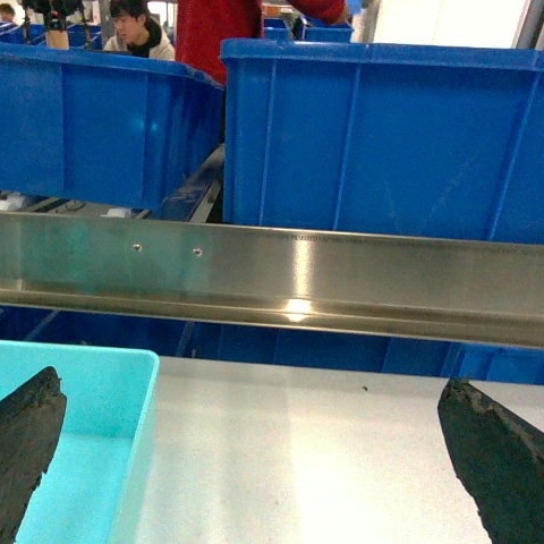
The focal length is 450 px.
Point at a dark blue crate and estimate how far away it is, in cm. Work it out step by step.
Location: (419, 141)
Endpoints: (389, 233), (396, 46)
Size in the image = √((396 - 389)² + (233 - 46)²) = 187 px
Physical size ≈ 15.0 cm
Distance from the camera = focal length · physical size / size in the image = 450 · 15.0 / 187 = 36.1 cm
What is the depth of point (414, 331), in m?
0.416
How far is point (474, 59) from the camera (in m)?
0.337
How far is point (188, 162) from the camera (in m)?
0.638
